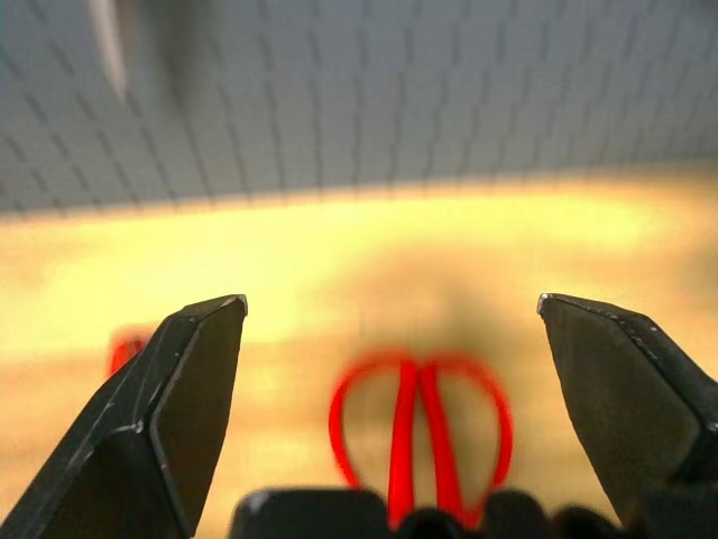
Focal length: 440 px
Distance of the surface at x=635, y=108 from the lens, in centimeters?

Around 27.3 centimeters.

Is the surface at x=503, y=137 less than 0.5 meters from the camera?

Yes.

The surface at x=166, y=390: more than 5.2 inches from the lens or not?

No.

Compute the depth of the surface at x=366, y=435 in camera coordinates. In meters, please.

0.209 meters from the camera.

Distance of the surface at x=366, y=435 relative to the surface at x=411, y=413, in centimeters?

Around 2.4 centimeters.

